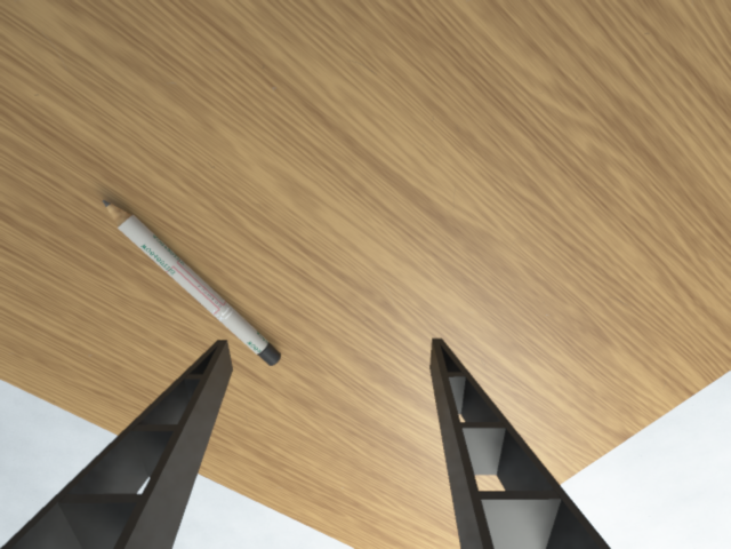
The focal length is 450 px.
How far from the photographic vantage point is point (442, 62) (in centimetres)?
19.4

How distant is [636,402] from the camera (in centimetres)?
28.7

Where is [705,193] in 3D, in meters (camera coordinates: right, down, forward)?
(0.169, -0.040, 0.224)

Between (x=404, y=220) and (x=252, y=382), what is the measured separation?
135 millimetres

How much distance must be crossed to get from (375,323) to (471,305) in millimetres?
54

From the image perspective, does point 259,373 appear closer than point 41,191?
No

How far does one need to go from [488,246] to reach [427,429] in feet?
0.433

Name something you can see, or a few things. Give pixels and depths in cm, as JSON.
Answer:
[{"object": "pen", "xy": [193, 284], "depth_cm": 23.1}]

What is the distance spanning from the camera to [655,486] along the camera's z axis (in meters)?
0.330

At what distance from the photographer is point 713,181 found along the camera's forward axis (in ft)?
0.726

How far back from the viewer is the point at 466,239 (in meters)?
0.233

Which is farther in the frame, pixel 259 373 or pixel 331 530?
pixel 331 530

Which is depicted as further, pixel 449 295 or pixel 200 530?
pixel 200 530

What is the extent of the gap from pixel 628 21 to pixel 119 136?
0.742 ft

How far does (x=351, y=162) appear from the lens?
21.3 centimetres

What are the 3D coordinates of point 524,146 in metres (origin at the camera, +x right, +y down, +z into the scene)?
(0.075, -0.060, 0.211)

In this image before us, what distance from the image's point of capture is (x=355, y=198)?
0.221 metres

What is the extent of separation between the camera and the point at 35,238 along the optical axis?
0.227 meters
